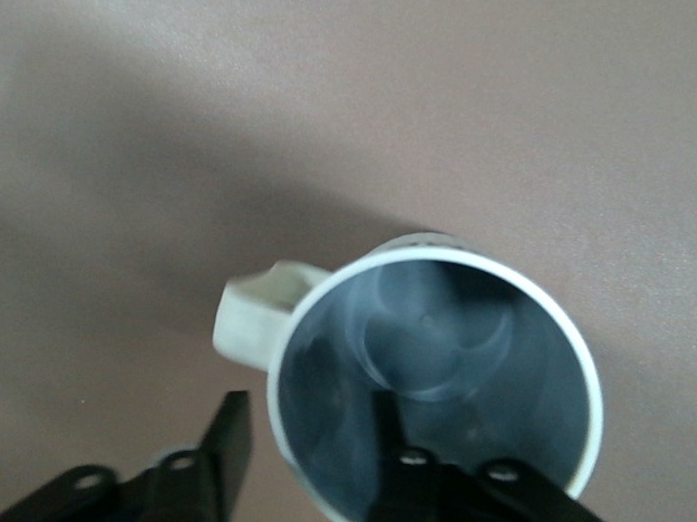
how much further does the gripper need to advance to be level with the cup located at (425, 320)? ~47 mm.
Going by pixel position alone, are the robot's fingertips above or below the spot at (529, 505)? Above.
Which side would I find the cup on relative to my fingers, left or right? Right.
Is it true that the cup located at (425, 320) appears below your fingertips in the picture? No.
